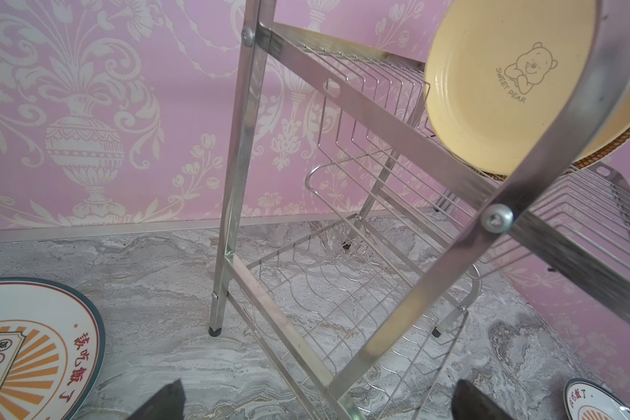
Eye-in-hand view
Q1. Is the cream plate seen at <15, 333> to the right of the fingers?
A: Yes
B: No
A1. B

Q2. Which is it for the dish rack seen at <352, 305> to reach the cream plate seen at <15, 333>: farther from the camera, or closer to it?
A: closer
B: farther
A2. A

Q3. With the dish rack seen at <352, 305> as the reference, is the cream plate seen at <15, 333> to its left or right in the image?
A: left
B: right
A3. A

